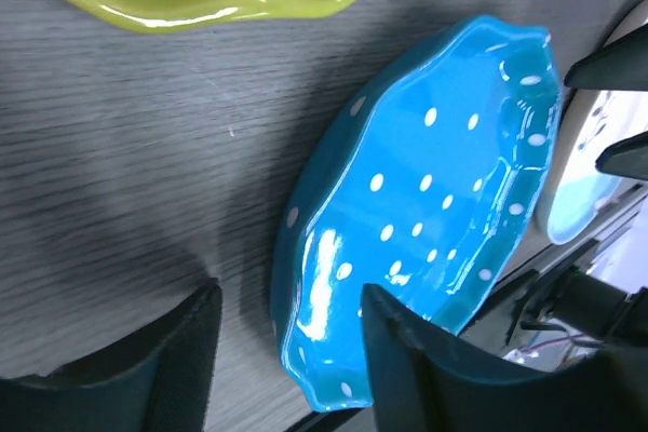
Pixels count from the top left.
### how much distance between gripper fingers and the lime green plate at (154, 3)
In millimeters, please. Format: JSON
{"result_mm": 96}

